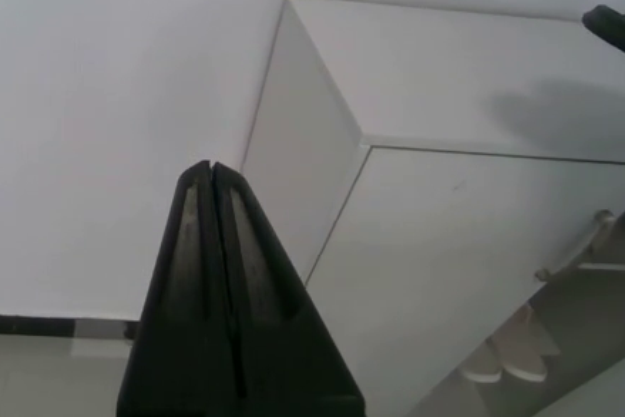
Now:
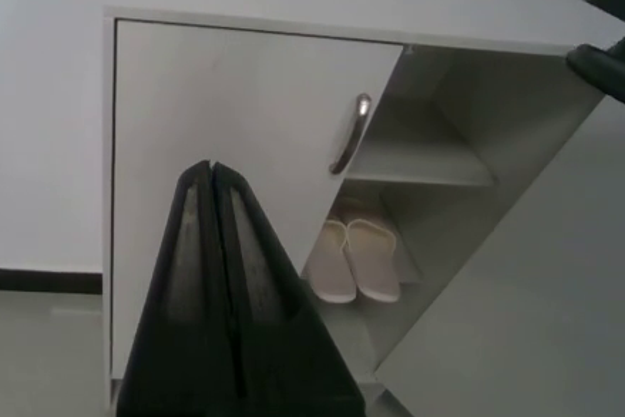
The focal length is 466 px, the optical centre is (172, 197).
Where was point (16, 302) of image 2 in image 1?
[103, 350]
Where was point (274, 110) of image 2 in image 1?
[501, 226]
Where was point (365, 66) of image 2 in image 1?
[614, 185]
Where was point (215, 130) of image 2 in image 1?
[435, 245]
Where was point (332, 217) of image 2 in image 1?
hidden
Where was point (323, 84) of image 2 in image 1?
[563, 202]
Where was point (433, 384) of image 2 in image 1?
out of view
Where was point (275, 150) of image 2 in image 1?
[486, 259]
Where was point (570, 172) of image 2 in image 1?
out of view
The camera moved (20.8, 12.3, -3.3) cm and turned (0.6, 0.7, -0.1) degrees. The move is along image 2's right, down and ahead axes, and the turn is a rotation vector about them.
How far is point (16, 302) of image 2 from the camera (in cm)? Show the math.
In image 1: (103, 350)
Lens distortion: small
Without the rotation = (103, 350) rotated by (-0.6, -0.7, 0.1) degrees = (97, 356)
Disparity in x = 97 − 16 = 81 px
Pixels from centre = 97 − 172 = -75 px
Depth = (focal length × move right − pixels from centre × move ahead) ÷ disparity = (466 × 20.8 − (-75) × (-3.3)) ÷ 81 = (9692.8 − 247.5) ÷ 81 = 9445.3 ÷ 81 = 116.6 cm
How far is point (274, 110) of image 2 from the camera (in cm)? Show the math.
In image 1: (501, 226)
Lens distortion: too large to triangulate
Estimated depth ≈ 47.7 cm
